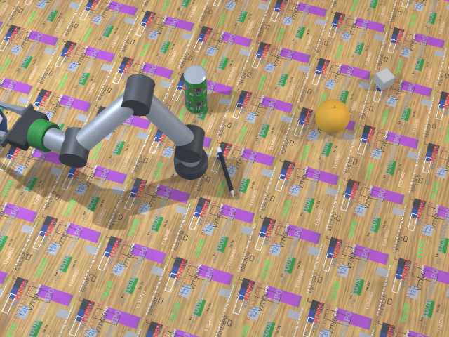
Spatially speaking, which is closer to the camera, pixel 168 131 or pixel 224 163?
pixel 168 131

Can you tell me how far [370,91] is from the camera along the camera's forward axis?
2.079 m

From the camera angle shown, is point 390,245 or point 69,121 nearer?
point 390,245

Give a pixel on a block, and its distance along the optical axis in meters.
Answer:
[384, 78], 2.055 meters

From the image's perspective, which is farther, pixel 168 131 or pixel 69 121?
pixel 69 121

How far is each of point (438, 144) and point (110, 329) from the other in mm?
879

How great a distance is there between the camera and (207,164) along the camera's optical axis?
1.953 m

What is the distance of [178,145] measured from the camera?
1.856 metres

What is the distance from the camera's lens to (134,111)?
5.689ft

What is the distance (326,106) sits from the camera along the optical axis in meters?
1.971

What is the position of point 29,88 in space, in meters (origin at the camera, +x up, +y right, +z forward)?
(0.196, -0.481, 2.075)

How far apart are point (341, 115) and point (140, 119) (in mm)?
480

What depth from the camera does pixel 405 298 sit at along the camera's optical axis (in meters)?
1.822

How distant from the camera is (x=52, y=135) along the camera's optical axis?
5.839 feet

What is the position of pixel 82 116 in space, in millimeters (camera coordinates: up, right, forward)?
(126, -344, 2038)

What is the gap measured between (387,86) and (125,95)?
0.706 metres

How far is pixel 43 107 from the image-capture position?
2049 millimetres

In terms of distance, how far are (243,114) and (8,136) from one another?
0.563 meters
